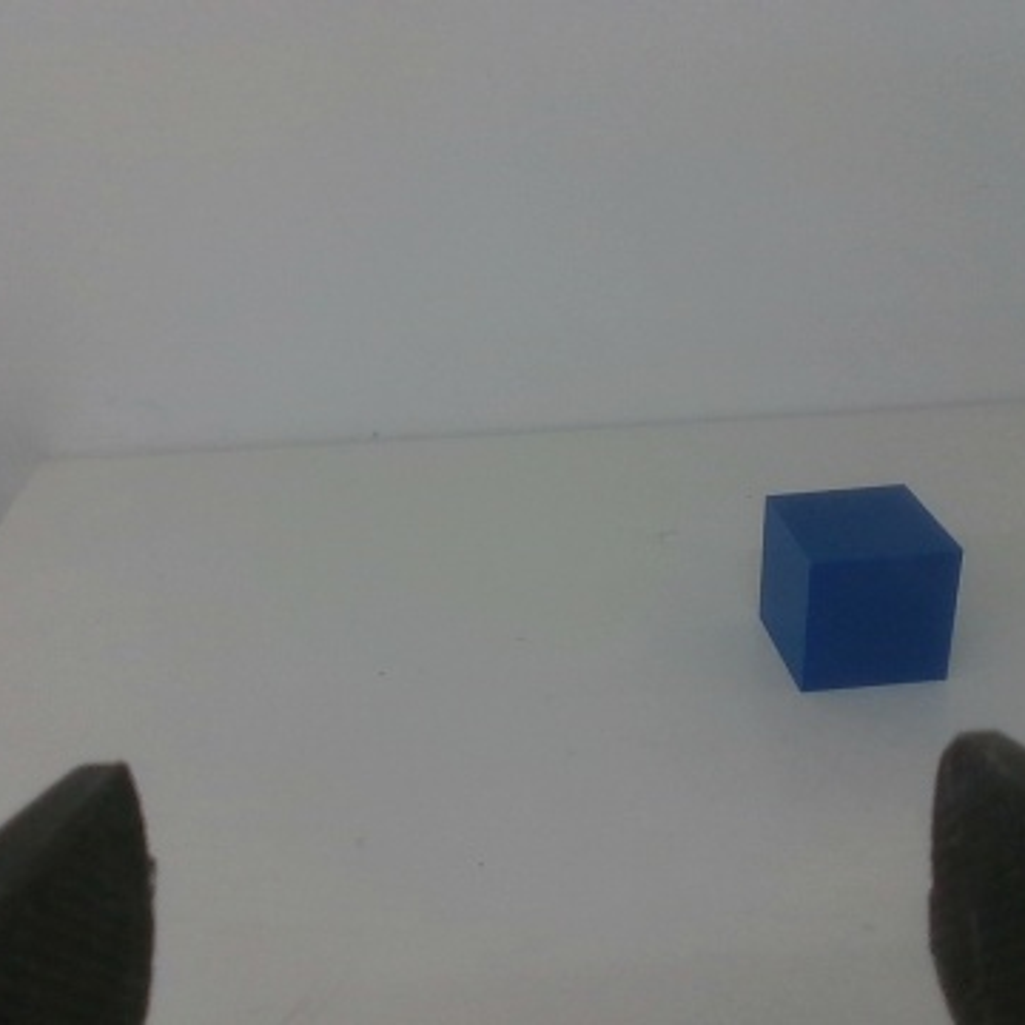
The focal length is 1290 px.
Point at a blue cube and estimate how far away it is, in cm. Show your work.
Pixel: (861, 553)
Edge pixels: (762, 595), (958, 578)
Size in the image = √((958 − 762)² + (595 − 578)²) = 197 px
Physical size ≈ 6.8 cm
Distance from the camera = focal length × physical size / size in the image = 1290 × 6.8 / 197 = 44.5 cm
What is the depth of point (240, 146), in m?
0.568
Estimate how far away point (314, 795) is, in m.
0.402
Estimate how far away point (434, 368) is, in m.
0.620
